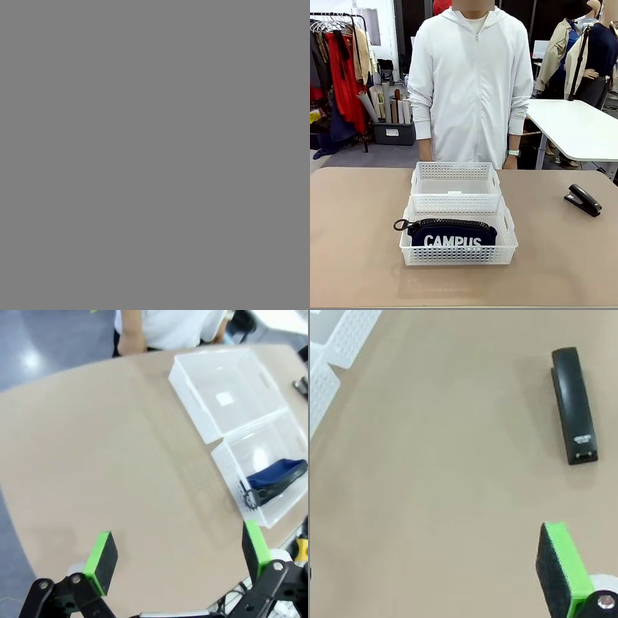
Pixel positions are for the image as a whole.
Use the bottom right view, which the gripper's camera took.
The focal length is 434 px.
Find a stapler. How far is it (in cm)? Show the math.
Position in the image: (573, 407)
Edges: (562, 349), (584, 462)
Apparent size = sqrt((584 - 562)**2 + (462 - 349)**2) = 115 px
True size ~ 12.1 cm
Distance from the camera = focal length * true size / apparent size = 434 * 12.1 / 115 = 45.7 cm
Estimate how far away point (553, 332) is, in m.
0.512
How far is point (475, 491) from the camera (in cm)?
46.5
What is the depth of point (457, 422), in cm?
50.6
